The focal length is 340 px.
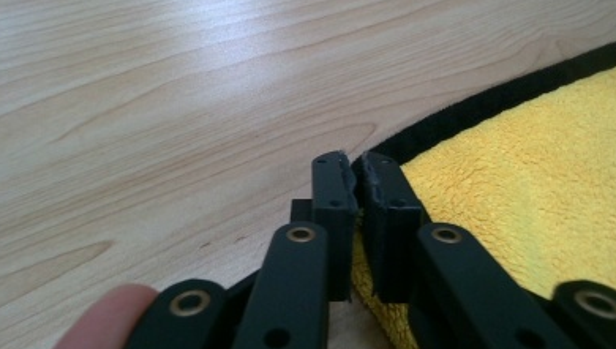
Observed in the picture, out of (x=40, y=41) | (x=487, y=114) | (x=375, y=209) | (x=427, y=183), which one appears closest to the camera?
(x=375, y=209)

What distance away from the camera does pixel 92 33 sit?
153 mm

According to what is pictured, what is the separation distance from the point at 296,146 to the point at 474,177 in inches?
2.44

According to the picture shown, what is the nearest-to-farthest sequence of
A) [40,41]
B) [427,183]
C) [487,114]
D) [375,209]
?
1. [375,209]
2. [427,183]
3. [487,114]
4. [40,41]

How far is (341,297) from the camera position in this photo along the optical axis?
0.080m

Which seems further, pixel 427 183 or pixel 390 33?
pixel 390 33

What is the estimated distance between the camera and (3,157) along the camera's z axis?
0.401ft

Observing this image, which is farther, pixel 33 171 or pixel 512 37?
pixel 512 37

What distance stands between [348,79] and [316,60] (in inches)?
0.66

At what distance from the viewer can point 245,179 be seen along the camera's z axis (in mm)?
121

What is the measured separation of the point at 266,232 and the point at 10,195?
86 mm

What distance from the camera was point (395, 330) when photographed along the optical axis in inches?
3.21

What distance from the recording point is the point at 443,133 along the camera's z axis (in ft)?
0.386

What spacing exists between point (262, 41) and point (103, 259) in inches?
4.21

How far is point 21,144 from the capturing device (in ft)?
0.411

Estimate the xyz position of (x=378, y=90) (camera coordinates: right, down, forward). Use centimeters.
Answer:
(2.9, -3.5, 14.3)

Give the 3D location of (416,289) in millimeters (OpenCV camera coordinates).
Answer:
(24, 25, 74)

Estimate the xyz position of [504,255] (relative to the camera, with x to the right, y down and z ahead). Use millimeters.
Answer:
(54, 22, 92)

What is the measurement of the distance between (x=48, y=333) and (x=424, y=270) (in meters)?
0.103

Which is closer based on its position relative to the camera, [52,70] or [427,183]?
[427,183]

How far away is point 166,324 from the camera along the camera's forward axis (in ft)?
0.178

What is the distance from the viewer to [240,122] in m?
0.133

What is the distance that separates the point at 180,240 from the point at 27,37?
121 millimetres
